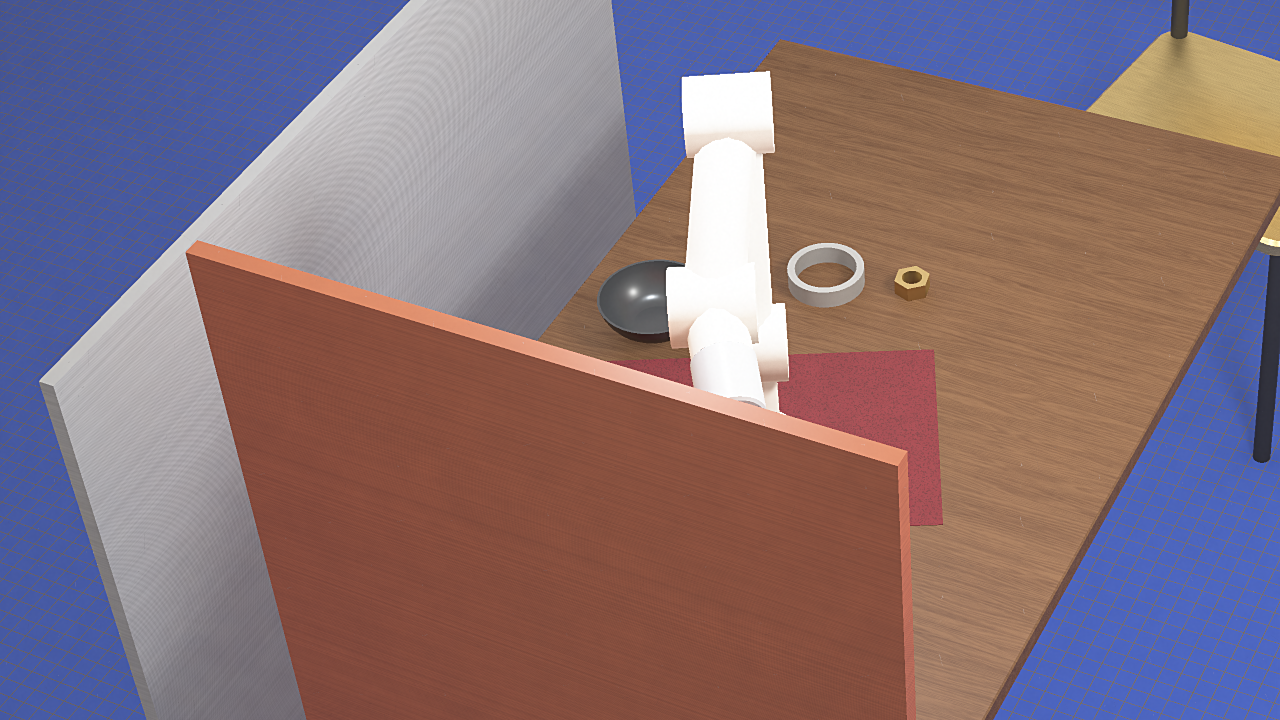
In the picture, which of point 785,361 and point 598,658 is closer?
point 598,658

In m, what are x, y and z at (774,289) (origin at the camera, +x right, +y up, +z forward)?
(0.165, 0.087, 3.369)

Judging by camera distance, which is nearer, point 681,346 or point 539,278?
point 681,346

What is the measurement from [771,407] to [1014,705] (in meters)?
1.184

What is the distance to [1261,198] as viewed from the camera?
11.206 ft

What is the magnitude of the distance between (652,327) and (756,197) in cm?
43.6

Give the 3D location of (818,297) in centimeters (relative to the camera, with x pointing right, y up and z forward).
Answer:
(21.7, 7.6, 332.6)

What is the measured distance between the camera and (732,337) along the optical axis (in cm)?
285.3

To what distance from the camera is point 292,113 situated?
5.342m

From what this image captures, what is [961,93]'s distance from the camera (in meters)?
3.631

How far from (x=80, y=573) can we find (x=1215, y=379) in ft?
6.217

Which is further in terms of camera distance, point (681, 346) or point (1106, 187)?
point (1106, 187)

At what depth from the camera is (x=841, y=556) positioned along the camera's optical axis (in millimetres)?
2448

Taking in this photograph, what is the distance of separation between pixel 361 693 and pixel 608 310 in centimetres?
60.1

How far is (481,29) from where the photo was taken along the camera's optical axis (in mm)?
3575

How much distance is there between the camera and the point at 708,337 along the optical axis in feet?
9.368

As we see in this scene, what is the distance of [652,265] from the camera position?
3363 mm
